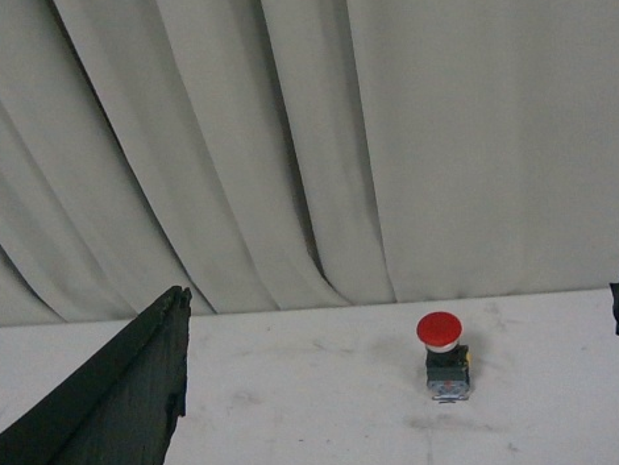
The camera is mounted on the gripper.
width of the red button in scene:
3.9 cm
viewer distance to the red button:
46.6 cm
